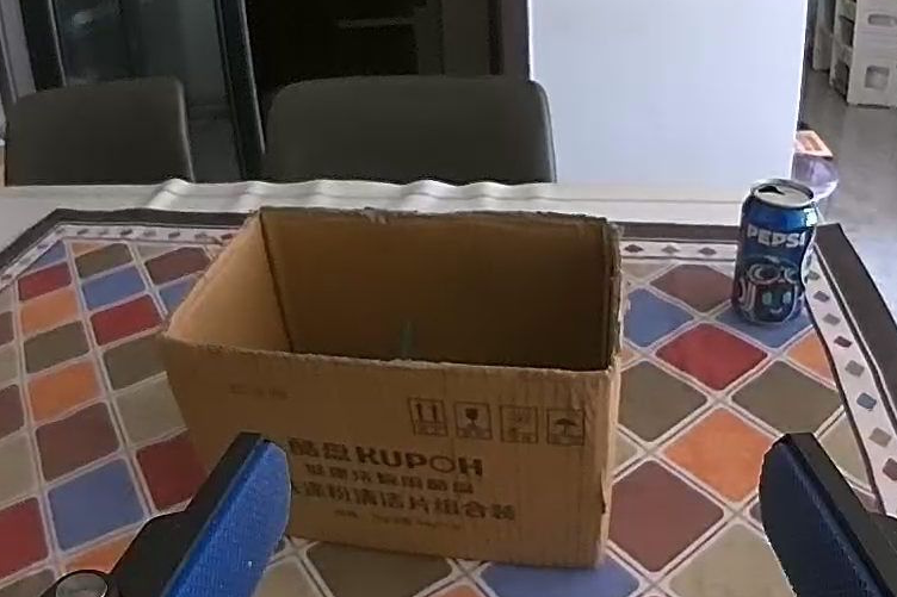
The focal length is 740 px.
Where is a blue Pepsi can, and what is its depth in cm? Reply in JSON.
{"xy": [783, 215], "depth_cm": 54.9}
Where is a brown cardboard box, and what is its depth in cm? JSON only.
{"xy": [431, 371], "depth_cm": 32.3}
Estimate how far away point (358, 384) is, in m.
0.33
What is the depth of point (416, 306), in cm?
48.4
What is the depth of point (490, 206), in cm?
81.9
